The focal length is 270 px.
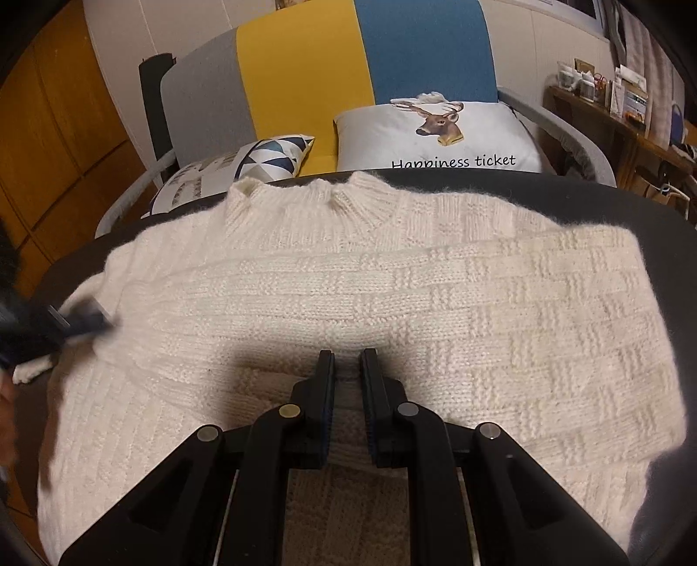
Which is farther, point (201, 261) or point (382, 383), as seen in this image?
point (201, 261)

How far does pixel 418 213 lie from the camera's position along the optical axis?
0.17 m

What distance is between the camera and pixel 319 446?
66 millimetres

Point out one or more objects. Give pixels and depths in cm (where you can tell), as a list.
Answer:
- dark round table (654, 205)
- cream knit sweater (392, 296): 13.1 cm
- sofa (305, 79): 57.5 cm

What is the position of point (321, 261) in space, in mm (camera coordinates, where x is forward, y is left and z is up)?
(160, 13, 19)

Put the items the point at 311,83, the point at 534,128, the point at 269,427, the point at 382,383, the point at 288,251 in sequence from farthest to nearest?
the point at 311,83 > the point at 534,128 > the point at 288,251 > the point at 382,383 > the point at 269,427

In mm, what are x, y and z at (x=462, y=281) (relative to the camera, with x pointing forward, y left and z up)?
(128, -61, 6)

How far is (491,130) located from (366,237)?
536mm

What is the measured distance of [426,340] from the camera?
0.369 feet

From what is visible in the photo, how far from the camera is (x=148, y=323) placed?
6.23 inches

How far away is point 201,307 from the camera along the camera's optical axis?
0.15 metres

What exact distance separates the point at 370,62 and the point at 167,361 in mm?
791

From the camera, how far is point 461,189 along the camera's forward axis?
0.691 ft

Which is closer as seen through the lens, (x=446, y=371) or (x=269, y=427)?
(x=269, y=427)

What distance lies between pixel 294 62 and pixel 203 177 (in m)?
0.42

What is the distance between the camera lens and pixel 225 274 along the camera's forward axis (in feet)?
0.56

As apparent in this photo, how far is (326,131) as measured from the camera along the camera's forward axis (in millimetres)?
687

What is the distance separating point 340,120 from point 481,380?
0.72m
